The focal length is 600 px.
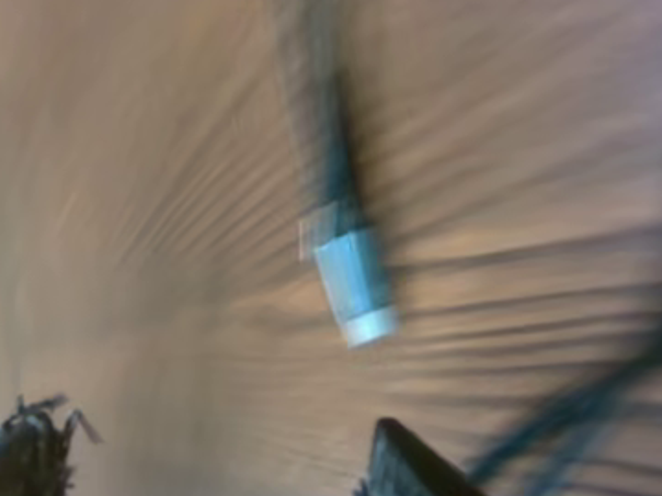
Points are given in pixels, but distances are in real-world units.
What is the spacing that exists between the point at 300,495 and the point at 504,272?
0.382 ft

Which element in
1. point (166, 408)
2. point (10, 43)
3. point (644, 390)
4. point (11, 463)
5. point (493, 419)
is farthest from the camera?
point (10, 43)

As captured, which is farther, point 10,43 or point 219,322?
point 10,43

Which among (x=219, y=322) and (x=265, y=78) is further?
(x=219, y=322)

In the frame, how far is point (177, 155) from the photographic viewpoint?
0.824 feet

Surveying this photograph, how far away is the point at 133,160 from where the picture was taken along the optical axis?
0.294 meters

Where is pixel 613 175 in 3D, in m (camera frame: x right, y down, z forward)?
(0.047, -0.013, 0.111)

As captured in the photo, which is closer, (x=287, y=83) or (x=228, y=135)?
(x=287, y=83)

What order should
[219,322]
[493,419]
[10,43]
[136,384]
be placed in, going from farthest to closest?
[10,43] → [136,384] → [219,322] → [493,419]

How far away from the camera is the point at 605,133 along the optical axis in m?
0.111

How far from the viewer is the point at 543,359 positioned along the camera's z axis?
0.126 m

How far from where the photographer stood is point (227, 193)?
21.9 centimetres

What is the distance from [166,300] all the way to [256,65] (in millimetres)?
133

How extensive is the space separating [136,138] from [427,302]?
19.3cm

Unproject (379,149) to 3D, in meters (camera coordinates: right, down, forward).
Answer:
(0.012, -0.025, 0.154)

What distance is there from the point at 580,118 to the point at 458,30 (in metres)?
0.033

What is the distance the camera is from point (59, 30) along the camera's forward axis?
15.09 inches

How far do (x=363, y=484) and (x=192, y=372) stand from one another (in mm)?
115

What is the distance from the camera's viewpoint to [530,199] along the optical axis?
0.124 metres

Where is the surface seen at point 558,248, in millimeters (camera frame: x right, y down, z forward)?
(42, 0, 121)

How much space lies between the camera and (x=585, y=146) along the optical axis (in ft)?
0.374

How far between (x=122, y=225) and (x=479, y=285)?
23.5cm

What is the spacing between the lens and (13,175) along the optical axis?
590mm
